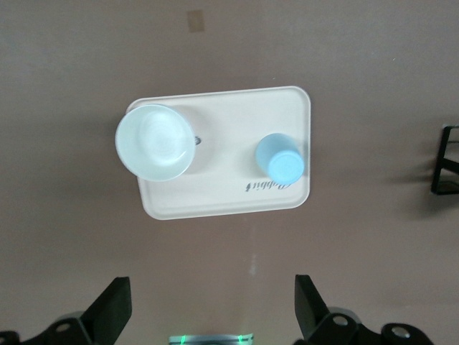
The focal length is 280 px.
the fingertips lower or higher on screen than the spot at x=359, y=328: higher
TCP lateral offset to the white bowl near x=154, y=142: 11.8 centimeters left
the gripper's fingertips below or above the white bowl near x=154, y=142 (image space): below
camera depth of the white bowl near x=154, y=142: 46.1 centimeters
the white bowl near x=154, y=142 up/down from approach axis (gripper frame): 9.0 centimeters up
